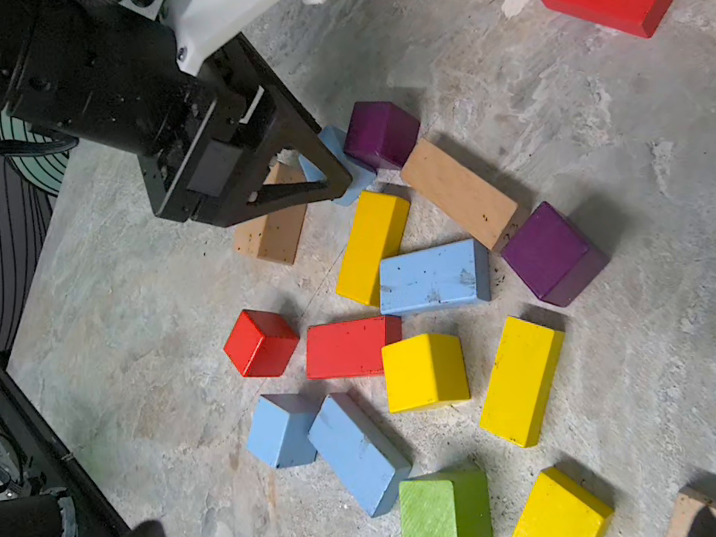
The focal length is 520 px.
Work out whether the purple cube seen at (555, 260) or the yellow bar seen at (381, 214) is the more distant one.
yellow bar

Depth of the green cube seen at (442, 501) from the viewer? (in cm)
22.7

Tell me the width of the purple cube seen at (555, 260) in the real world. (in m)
0.036

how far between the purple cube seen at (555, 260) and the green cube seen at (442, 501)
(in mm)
109

